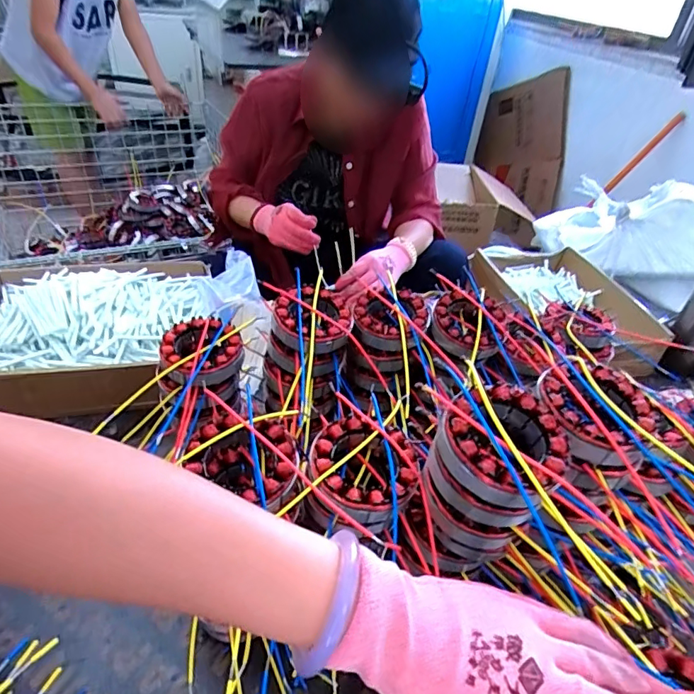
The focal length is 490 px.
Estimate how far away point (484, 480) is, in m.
0.339
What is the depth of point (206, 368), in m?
0.501
